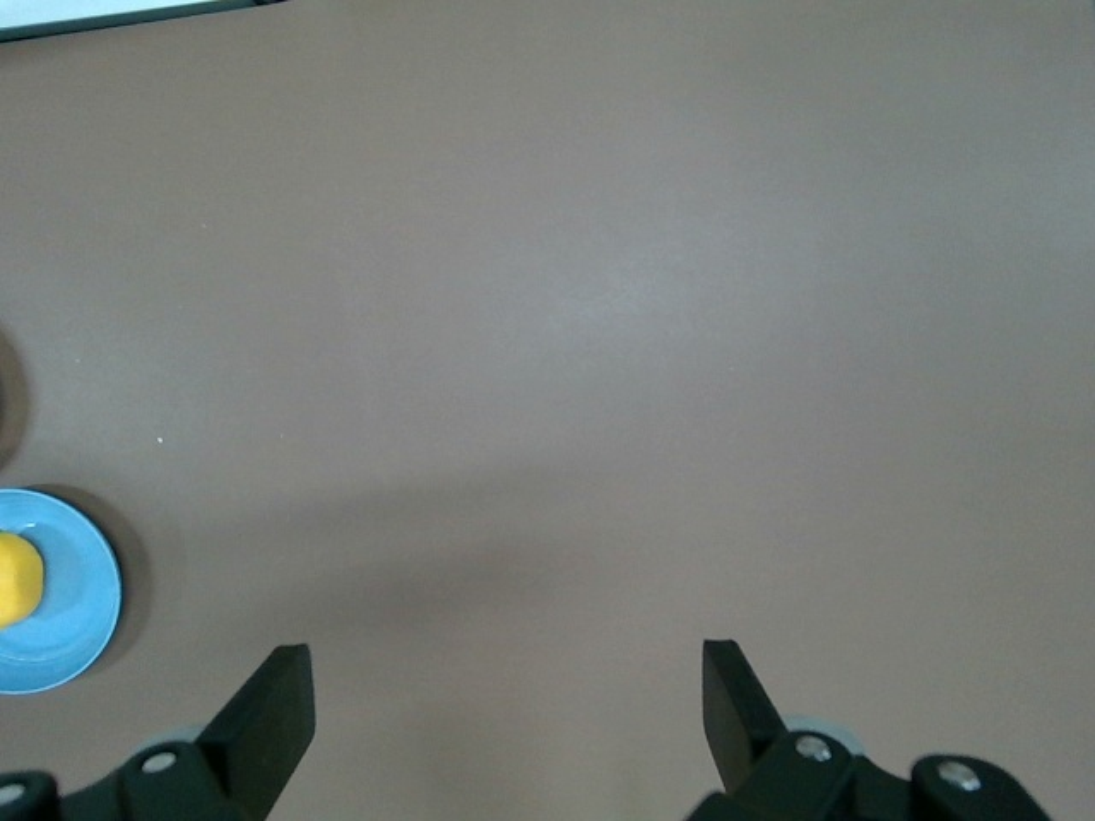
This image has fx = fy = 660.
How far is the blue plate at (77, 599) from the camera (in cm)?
63.8
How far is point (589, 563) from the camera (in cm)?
65.6
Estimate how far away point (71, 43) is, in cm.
61.5
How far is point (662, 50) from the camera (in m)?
0.62
